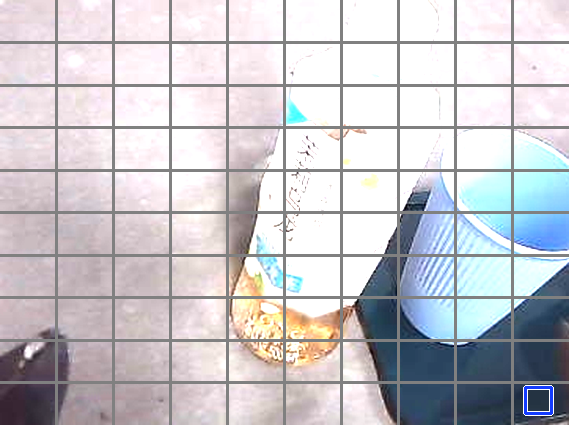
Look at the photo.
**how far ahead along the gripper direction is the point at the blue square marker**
About 222 mm

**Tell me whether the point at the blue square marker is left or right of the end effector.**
Right

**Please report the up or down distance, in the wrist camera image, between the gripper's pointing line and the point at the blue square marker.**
Down 185 mm

